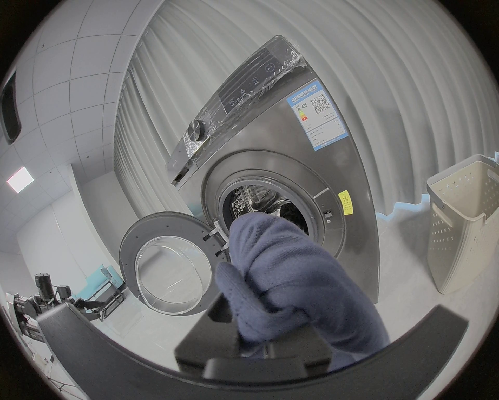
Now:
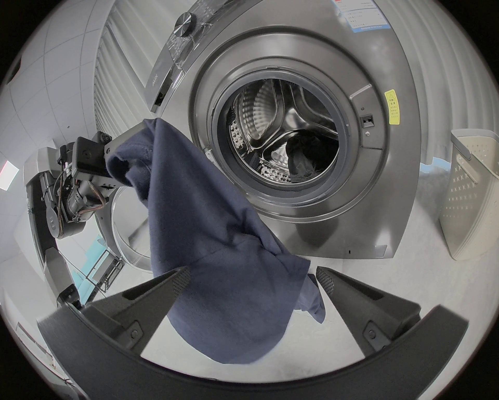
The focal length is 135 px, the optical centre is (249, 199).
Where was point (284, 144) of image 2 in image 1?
[279, 209]
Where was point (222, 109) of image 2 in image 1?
[226, 197]
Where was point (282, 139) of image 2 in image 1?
[277, 204]
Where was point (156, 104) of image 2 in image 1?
[176, 180]
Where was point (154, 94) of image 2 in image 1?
[174, 173]
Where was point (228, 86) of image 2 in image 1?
[230, 184]
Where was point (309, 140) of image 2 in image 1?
hidden
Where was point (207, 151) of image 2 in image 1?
[215, 221]
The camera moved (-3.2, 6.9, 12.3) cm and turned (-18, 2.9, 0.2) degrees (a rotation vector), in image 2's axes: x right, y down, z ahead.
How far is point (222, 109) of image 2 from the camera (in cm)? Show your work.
Match in image 1: (226, 197)
Lens distortion: too large to triangulate
Depth ≈ 26.1 cm
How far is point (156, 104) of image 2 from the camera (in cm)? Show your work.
Match in image 1: (176, 180)
Lens distortion: too large to triangulate
Depth ≈ 30.4 cm
